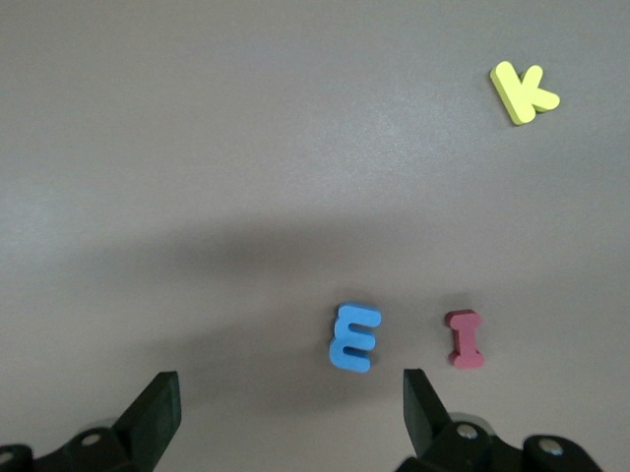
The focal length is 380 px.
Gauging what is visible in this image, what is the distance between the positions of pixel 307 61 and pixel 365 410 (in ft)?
0.654

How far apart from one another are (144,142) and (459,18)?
0.180 meters

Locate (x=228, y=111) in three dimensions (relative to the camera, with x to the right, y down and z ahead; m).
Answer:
(-0.048, -0.068, 0.205)

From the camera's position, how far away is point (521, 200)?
205 millimetres

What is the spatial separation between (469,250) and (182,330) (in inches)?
6.66

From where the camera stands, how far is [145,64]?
20.4 centimetres

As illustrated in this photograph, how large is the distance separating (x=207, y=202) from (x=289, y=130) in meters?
0.060

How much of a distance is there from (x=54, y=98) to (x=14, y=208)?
6.7 cm

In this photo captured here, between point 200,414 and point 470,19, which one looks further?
point 200,414

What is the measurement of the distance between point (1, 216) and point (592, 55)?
13.17 inches

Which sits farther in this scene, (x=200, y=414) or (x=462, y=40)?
(x=200, y=414)

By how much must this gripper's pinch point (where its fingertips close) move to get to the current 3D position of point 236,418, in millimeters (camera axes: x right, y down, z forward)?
(-37, 48, 63)

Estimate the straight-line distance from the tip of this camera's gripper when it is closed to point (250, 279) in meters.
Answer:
0.069

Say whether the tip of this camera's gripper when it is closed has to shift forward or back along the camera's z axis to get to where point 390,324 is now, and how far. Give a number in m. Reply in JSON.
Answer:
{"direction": "forward", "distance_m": 0.052}

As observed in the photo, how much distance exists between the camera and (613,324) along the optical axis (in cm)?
21.1

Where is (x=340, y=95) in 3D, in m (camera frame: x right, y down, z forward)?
(0.012, -0.076, 0.202)

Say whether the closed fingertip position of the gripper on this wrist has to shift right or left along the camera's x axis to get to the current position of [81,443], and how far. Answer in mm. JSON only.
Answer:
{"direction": "left", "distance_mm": 52}

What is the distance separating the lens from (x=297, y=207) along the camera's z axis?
210 mm

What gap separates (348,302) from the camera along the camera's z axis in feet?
0.706

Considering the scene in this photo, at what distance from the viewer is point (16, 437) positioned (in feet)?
0.765

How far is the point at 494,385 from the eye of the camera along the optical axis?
0.218 metres

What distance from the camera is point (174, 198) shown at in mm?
212

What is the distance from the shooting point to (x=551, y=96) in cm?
19.1

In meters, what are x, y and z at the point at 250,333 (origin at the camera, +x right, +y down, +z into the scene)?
(-0.038, 0.056, 0.220)
